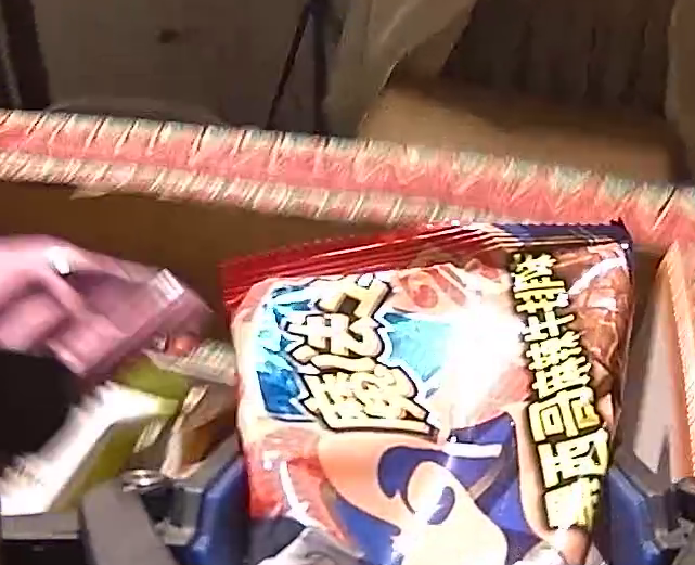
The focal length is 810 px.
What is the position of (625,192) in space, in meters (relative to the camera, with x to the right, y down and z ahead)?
(0.134, -0.043, 0.373)

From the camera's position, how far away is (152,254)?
0.259 meters

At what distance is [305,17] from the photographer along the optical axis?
1.577 m

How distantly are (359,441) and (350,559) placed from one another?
2.1cm

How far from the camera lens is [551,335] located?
142mm

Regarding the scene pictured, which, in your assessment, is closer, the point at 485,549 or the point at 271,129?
the point at 485,549

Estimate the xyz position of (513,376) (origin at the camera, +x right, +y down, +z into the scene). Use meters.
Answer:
(0.029, 0.017, 0.138)

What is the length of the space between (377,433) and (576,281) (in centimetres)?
4.8

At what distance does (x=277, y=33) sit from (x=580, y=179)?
4.363 feet

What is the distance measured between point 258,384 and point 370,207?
232 millimetres

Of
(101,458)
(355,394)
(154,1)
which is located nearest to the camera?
(355,394)

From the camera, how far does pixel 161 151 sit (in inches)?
16.67

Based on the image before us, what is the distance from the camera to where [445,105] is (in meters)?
0.987

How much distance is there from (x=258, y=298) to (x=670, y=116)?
928 mm

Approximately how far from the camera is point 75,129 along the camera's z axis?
45.1cm

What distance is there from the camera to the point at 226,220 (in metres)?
0.245

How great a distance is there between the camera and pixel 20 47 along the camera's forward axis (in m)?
0.998

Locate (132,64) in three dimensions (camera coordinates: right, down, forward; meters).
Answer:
(-0.386, -0.380, 1.360)

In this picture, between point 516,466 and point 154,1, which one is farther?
point 154,1

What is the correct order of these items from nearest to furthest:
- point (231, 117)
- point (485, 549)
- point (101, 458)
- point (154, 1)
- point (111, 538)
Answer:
point (111, 538), point (485, 549), point (101, 458), point (154, 1), point (231, 117)

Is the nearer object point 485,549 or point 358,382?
point 485,549

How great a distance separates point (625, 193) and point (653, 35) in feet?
2.180

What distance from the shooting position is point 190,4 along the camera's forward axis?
4.897 feet
